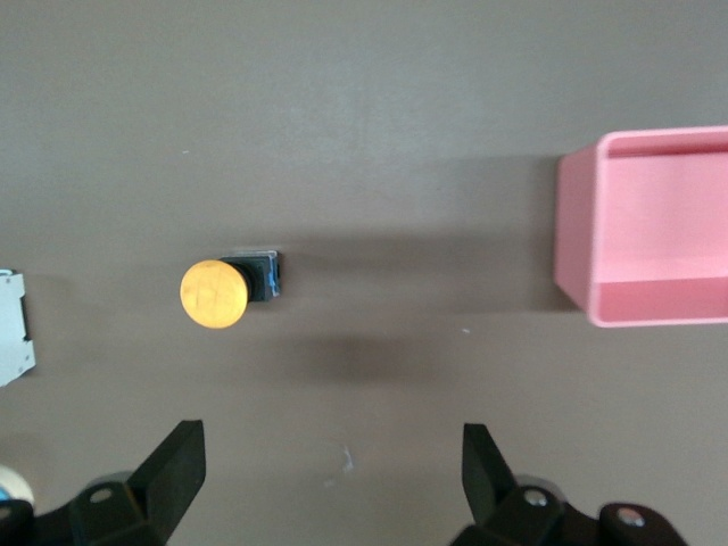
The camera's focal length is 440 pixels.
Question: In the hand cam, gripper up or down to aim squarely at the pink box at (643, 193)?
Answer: up

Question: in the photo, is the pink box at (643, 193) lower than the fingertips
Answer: no

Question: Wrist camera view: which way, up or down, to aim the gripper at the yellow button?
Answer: up

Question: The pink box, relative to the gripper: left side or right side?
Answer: right

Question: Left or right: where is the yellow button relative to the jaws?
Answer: left

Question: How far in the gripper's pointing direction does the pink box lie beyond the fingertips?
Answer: ~0.150 m

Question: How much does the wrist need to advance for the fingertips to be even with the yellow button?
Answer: ~0.085 m

